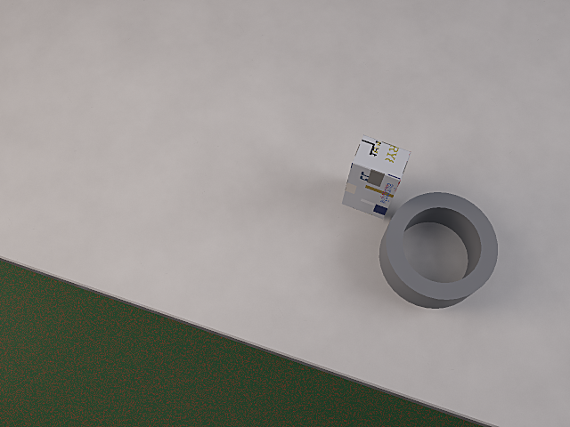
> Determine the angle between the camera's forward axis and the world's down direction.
18 degrees
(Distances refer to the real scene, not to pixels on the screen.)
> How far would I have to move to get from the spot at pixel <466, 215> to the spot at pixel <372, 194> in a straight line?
4 inches
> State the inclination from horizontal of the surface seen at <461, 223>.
90 degrees
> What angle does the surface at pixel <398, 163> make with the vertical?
90 degrees
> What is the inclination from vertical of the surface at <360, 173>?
0 degrees
